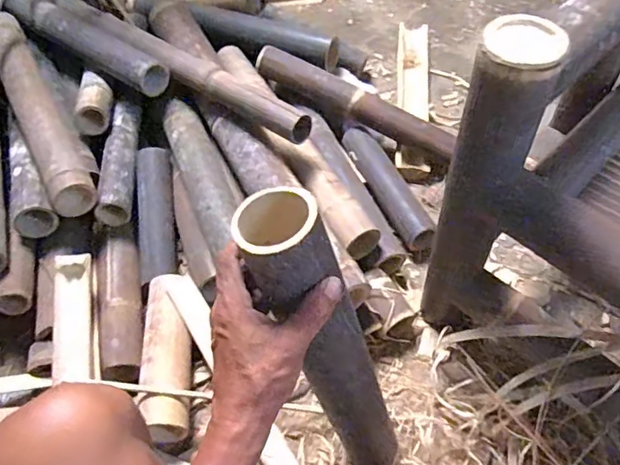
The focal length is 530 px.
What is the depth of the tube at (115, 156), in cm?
95.3
